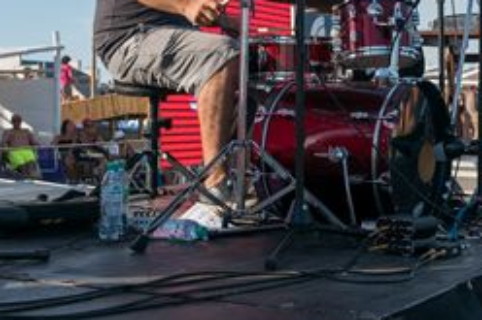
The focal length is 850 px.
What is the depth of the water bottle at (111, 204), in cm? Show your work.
Edge pixels: (114, 158), (112, 241)
Real span ≈ 32.2 cm
Span in pixels = sqrt((114 - 112)^2 + (241 - 158)^2) = 83 px
Distance from the camera = focal length * real span / span in pixels = 850 * 32.2 / 83 = 329.8 cm
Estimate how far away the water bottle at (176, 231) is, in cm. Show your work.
Edge pixels: (152, 232), (208, 236)
Real span ≈ 20.9 cm
Span in pixels = sqrt((208 - 152)^2 + (236 - 232)^2) = 56 px
Distance from the camera = focal length * real span / span in pixels = 850 * 20.9 / 56 = 317.2 cm
